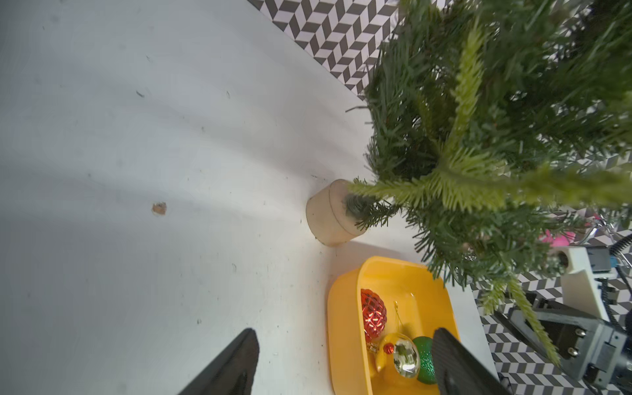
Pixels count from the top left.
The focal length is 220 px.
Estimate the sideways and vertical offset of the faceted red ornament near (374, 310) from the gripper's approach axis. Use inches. The alignment correction needed for the faceted red ornament near (374, 310) in the end effector's frame is 2.2 inches to the right and 5.7 inches down.
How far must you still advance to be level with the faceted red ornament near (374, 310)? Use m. 0.129 meters.
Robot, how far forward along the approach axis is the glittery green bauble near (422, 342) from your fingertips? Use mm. Roughly 155 millimeters ahead of the tips.
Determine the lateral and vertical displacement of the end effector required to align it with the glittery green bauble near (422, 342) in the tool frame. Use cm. Go 14.4 centimeters to the right and 24.2 centimeters down.
